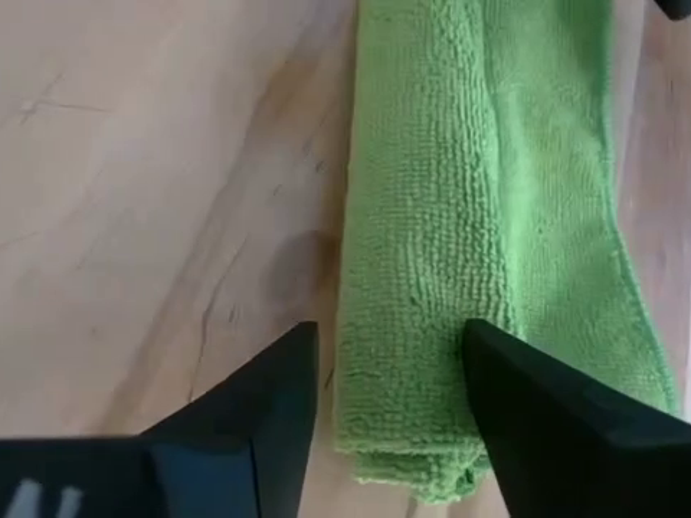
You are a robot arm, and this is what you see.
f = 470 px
point (446,197) range from camera = 0.118 m
camera range to point (690,428) = 0.060 m
point (628,461) vs point (336,205) nearer = Point (628,461)
straight-line distance point (487,373) to point (336,205) = 0.076 m
